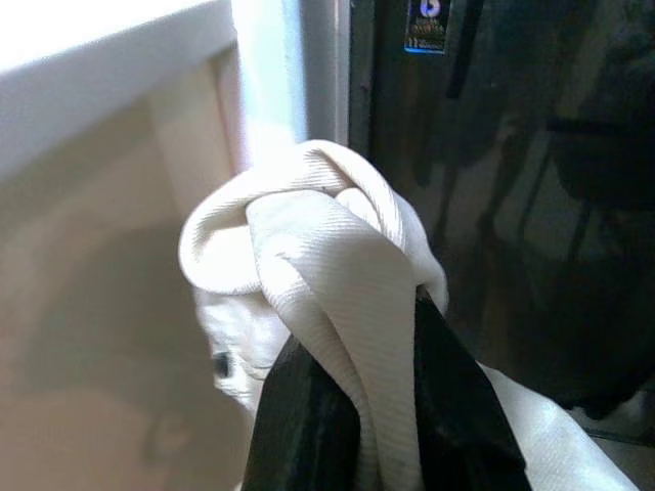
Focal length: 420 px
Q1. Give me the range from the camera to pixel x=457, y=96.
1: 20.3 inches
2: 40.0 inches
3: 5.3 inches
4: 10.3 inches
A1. 1

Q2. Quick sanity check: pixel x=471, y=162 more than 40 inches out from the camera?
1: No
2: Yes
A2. 1

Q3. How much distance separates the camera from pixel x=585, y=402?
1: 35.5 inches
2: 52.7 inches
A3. 1

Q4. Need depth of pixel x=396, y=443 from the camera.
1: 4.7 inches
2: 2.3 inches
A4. 2

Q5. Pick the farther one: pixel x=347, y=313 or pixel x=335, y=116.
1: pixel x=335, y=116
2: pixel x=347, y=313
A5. 1

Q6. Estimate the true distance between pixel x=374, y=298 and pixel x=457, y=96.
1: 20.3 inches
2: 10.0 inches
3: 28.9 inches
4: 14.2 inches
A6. 1

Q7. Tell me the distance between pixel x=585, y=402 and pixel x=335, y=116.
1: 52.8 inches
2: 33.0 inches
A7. 2

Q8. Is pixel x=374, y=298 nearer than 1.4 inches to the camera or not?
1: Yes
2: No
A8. 2

